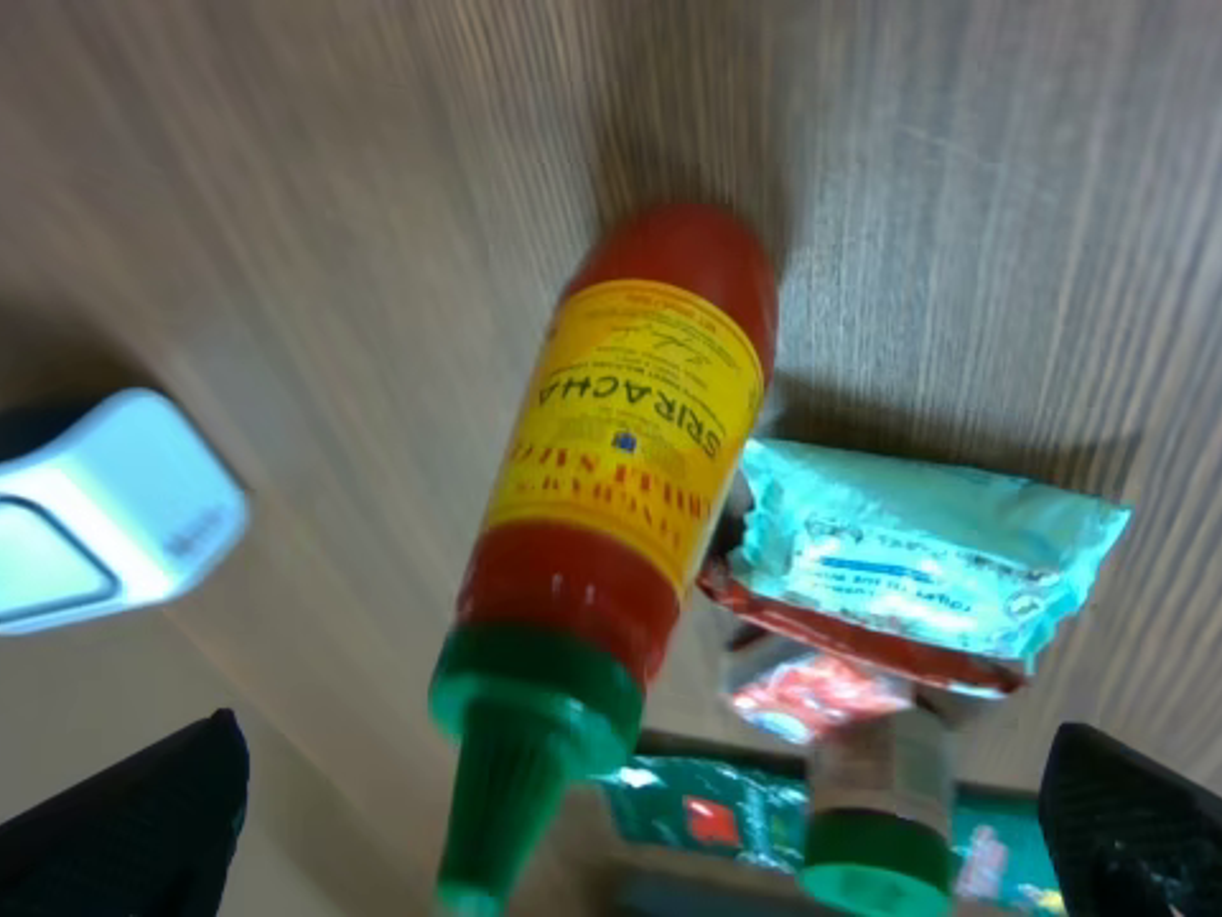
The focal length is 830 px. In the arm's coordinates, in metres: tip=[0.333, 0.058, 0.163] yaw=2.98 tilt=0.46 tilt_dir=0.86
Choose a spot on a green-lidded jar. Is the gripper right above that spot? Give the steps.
Green-lidded jar: at (874, 874)
Spot straight below the gripper: (817, 113)
Offset right in the picture ≈ 0.076 m
Offset up in the picture ≈ -0.276 m
Picture right, in the arm's axes = (cos(yaw), sin(yaw)) = (cos(2.98), sin(2.98)) = (-0.987, 0.161)
Picture up, in the arm's axes = (-sin(yaw), cos(yaw)) = (-0.161, -0.987)
Move = offset right * picture right + offset up * picture up = 0.076 * (-0.987, 0.161) + (-0.276) * (-0.161, -0.987) = (-0.031, 0.285) m
New position = tip + move = (0.333, 0.058) + (-0.031, 0.285) = (0.302, 0.343) m
Distance to move = sqrt((-0.031)^2 + 0.285^2) = 0.287 m
Lined up (within 0.02 m)? 0.287 >= 0.02, so no
